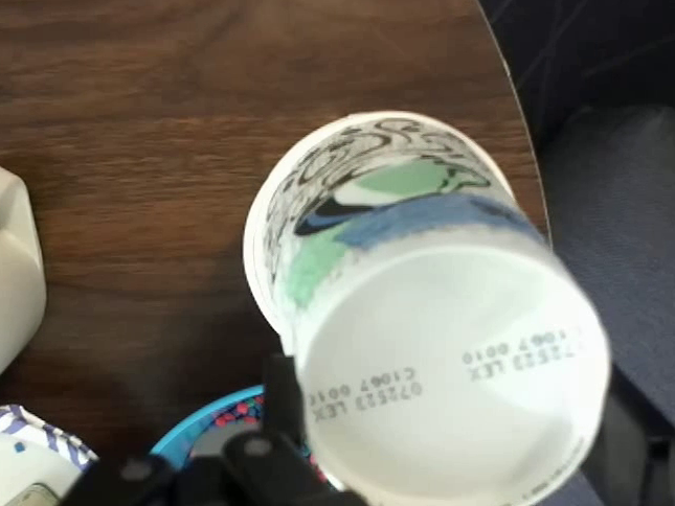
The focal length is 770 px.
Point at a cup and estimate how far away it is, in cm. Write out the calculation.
Pixel: (426, 307)
Endpoints: (295, 365), (562, 266)
Size in the image = sqrt((562 - 295)^2 + (365 - 266)^2) = 285 px
Real size ≈ 5.5 cm
Distance = focal length * real size / size in the image = 770 * 5.5 / 285 = 14.9 cm
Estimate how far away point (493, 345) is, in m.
0.154
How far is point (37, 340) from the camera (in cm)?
38.1
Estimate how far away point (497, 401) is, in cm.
15.7
